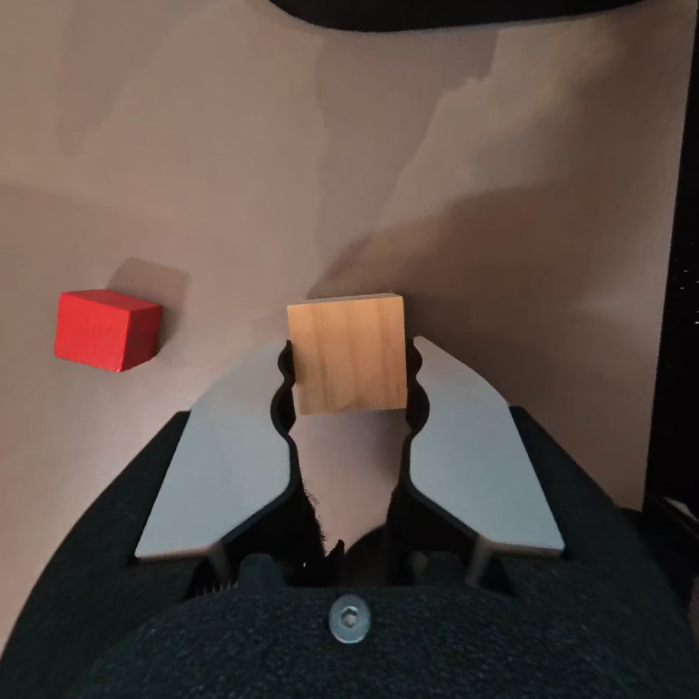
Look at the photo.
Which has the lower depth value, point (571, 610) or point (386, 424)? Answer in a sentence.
The closer one is point (571, 610).

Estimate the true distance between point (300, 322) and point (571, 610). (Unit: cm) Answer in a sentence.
They're about 9.8 centimeters apart.

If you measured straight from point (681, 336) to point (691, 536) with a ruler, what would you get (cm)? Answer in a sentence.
The distance is about 19.7 centimeters.

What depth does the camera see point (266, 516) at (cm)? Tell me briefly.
6.6 centimeters, roughly.

